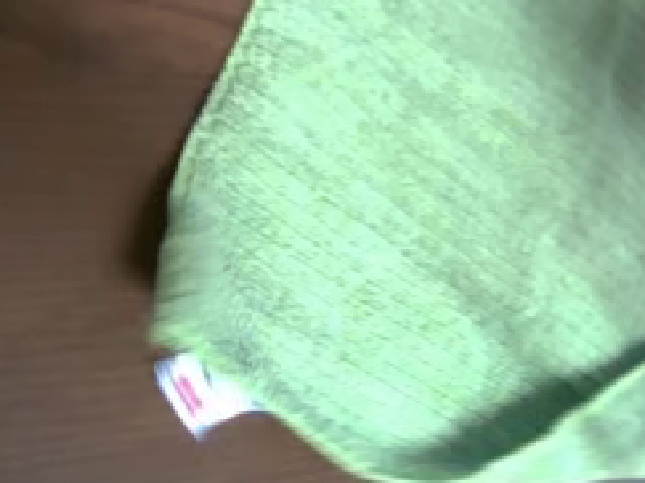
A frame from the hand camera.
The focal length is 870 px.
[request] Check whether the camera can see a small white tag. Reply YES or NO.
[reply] YES
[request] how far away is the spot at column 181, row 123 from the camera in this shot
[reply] roughly 26.2cm
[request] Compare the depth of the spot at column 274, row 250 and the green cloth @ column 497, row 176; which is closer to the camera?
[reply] the spot at column 274, row 250
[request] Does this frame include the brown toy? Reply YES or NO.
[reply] NO
